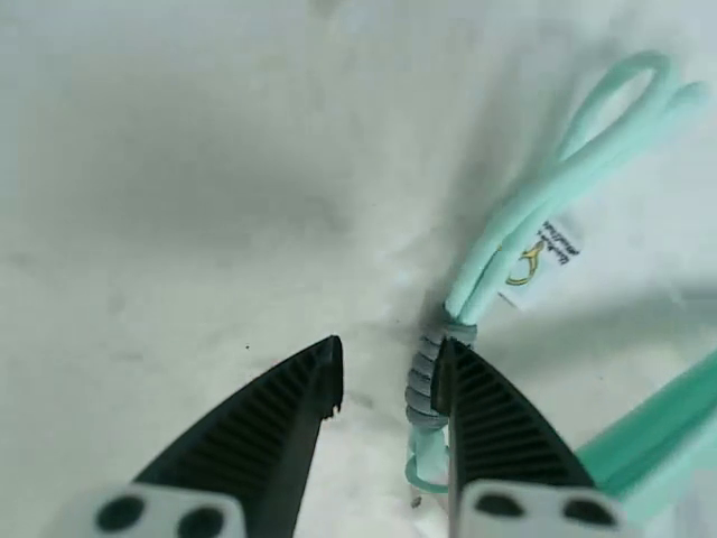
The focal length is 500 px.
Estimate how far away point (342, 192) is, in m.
0.159
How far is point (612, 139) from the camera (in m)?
0.161
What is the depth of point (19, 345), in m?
0.163
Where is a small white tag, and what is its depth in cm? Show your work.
Position in the image: (553, 249)
Edges: (513, 303), (568, 230)
Size in pixels = √((568 - 513)² + (303 - 230)²) = 91 px
True size ≈ 3.0 cm
Depth = focal length × true size / size in pixels = 500 × 3.0 / 91 = 16.5 cm
